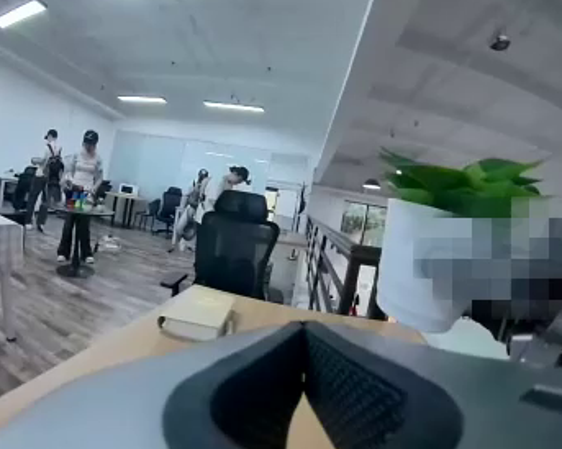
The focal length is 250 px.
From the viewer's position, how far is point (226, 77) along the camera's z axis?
180.60 inches

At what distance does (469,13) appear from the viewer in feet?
5.790

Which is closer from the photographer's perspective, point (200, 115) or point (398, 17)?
point (398, 17)

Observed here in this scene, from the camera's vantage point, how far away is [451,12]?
1.851 m

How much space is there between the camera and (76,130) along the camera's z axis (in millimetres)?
4449

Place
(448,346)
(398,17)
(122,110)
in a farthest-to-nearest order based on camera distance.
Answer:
(122,110) > (398,17) > (448,346)

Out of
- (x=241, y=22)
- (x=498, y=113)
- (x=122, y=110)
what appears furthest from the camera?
(x=122, y=110)

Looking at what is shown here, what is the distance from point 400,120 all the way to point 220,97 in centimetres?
410.6

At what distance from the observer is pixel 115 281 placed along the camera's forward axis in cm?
248.6

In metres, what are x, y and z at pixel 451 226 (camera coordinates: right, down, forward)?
(0.125, 0.004, 0.159)

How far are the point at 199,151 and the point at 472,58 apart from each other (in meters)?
5.514

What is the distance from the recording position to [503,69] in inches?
93.51

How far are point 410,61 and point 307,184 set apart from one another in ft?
10.947

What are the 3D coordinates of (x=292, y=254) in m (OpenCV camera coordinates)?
(0.222, 0.601, 4.843)

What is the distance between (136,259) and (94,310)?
5.481ft

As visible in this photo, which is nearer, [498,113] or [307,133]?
[498,113]

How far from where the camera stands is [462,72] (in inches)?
110.05

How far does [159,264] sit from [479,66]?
5.438 m

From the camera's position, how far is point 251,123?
17.645 ft

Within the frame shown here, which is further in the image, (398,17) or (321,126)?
(321,126)

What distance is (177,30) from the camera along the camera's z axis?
3.146 m

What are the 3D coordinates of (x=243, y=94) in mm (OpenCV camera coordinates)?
(-907, -3003, 5226)

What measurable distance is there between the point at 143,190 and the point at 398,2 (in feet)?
19.667
